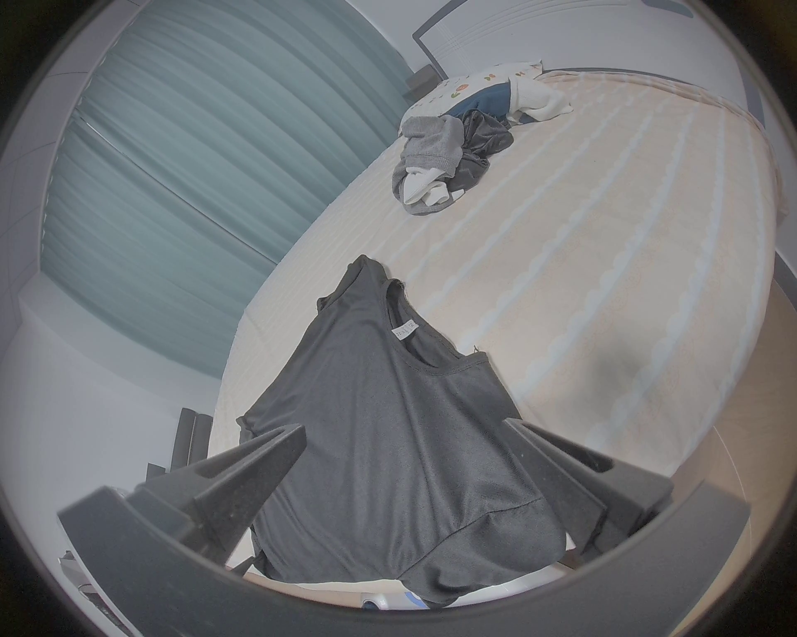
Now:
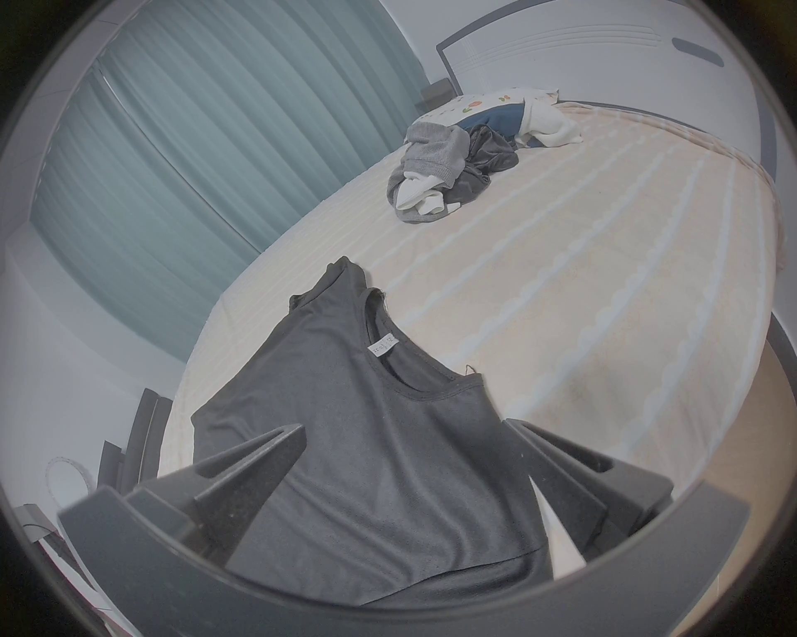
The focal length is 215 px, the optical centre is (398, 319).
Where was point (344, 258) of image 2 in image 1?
[362, 256]
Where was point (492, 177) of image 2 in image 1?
[490, 159]
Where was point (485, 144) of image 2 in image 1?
[478, 127]
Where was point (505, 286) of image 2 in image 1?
[515, 263]
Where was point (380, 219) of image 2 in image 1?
[389, 215]
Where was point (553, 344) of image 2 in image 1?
[563, 309]
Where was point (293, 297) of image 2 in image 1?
[319, 300]
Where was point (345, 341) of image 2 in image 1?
[374, 330]
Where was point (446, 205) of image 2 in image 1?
[451, 194]
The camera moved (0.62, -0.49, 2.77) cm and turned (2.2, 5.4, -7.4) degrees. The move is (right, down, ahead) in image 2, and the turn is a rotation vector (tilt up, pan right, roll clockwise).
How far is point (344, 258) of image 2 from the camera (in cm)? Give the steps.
Match in image 1: (362, 256)
Lens distortion: small
With the camera's turn undone = (362, 256) rotated by (-2.2, -5.4, 7.4) degrees = (349, 258)
Parallax in x = 349 - 344 = 5 px, too small to triangulate
Depth: about 38.2 cm
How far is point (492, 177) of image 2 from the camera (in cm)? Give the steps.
Match in image 1: (490, 159)
Lens distortion: too large to triangulate
Depth: about 36.5 cm
